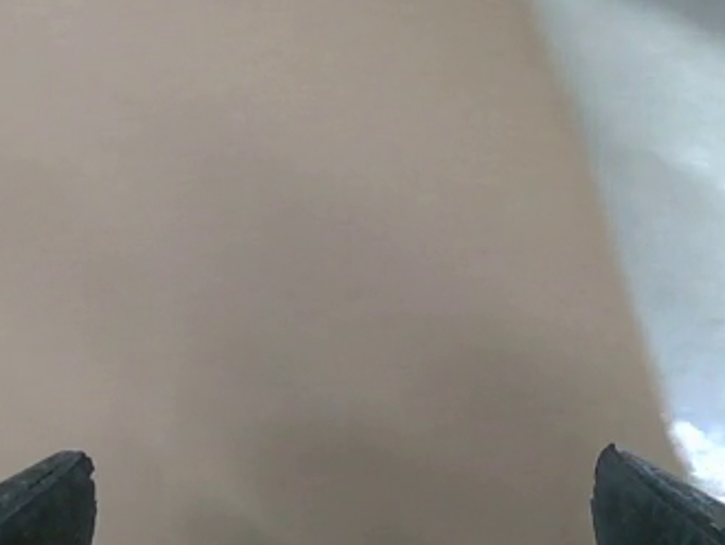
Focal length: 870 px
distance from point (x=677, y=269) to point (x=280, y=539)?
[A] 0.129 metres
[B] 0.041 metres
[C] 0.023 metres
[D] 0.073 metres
A
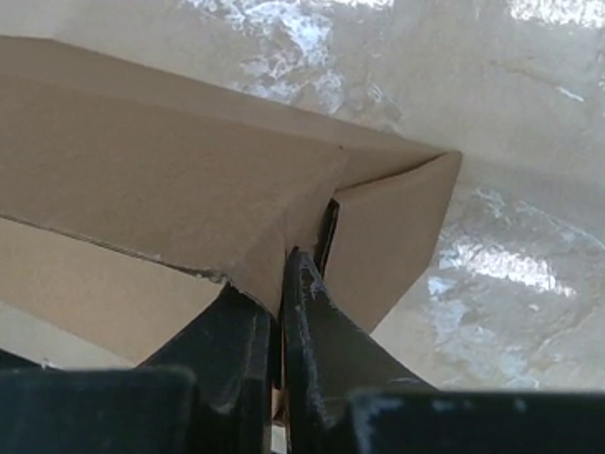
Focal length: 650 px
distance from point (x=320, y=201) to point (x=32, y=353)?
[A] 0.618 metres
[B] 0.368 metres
B
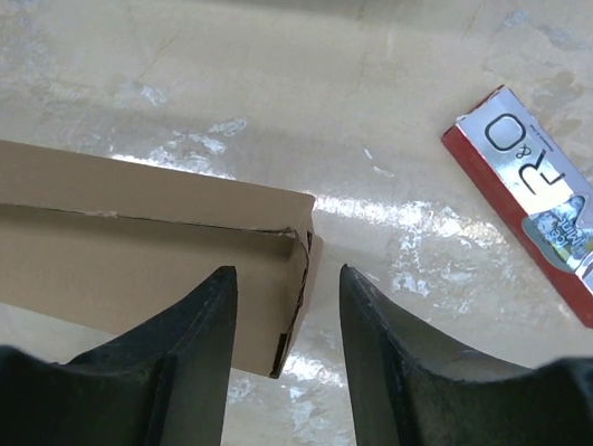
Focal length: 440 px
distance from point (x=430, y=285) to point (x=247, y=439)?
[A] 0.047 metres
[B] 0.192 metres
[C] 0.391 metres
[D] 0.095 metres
B
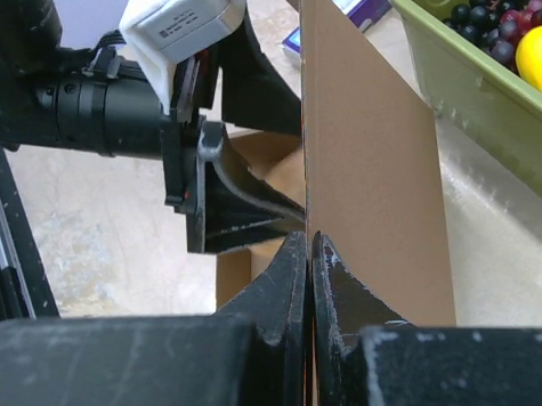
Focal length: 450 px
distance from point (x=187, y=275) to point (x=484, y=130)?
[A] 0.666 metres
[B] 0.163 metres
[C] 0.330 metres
C
